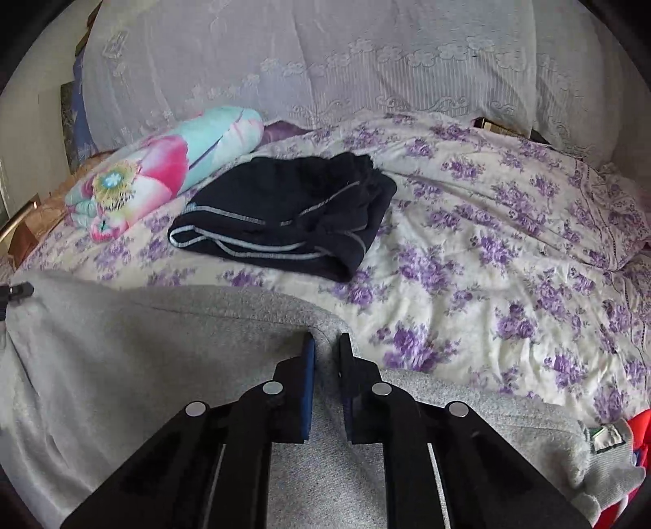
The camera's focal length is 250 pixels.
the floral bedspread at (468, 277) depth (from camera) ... 222 millimeters
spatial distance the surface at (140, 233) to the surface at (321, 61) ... 473 millimeters
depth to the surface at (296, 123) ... 507 millimeters
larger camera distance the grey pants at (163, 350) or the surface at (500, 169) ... the surface at (500, 169)
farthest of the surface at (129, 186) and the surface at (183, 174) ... the surface at (183, 174)
